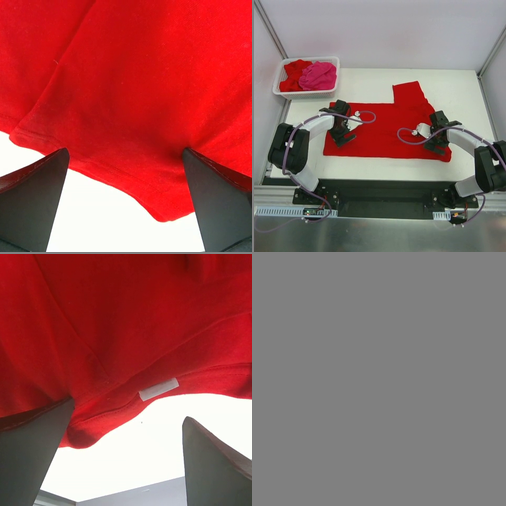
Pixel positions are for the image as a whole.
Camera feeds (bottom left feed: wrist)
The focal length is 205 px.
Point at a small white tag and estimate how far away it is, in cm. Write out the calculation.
Pixel: (158, 389)
Edges: (140, 396), (177, 382)
Apparent size = sqrt((177 - 140)^2 + (396 - 382)^2) = 40 px
Physical size ≈ 3.1 cm
Distance = focal length * physical size / apparent size = 205 * 3.1 / 40 = 15.9 cm
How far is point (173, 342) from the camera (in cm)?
13.5
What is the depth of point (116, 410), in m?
0.16
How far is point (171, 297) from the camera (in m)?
0.12
